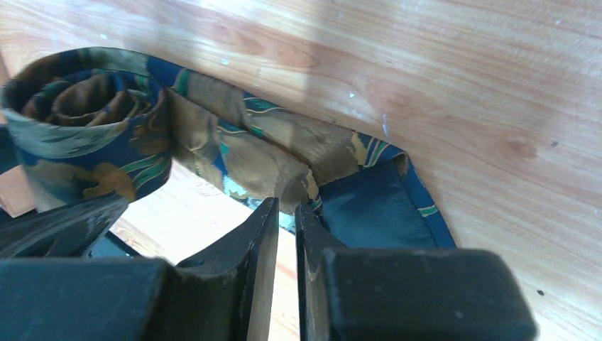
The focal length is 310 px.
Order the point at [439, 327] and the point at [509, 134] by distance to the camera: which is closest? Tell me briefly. the point at [439, 327]
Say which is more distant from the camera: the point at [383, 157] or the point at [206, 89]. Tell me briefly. The point at [206, 89] is the farther one.
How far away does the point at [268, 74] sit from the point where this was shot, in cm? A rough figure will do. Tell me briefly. Looks like 14 centimeters.
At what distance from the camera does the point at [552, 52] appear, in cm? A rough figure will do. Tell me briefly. It's about 9 centimeters away.
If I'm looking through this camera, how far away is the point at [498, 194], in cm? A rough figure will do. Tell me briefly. Looks like 11 centimeters.
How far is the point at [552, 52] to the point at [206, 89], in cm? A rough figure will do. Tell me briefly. Straight line: 14 centimeters.
